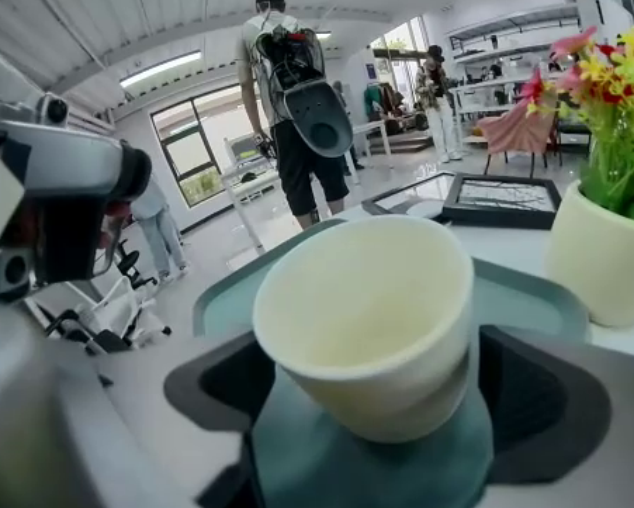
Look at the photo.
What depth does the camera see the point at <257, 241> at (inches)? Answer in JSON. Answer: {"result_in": 85.2}
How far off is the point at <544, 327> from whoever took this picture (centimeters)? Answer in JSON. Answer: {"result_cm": 9.0}
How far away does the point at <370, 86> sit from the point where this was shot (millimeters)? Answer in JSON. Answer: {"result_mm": 4149}
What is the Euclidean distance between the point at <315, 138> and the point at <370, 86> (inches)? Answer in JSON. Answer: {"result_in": 189.4}
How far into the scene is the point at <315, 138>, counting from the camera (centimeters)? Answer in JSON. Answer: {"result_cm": 106.5}
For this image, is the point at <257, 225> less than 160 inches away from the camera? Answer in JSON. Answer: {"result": true}
